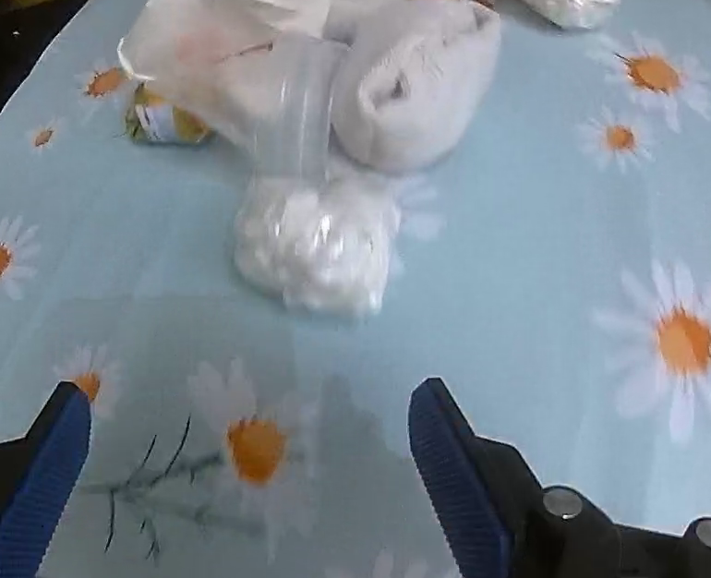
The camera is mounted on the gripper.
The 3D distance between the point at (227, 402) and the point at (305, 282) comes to 51 mm.
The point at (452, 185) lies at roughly 221 mm from the camera.
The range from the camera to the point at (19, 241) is 249 mm.
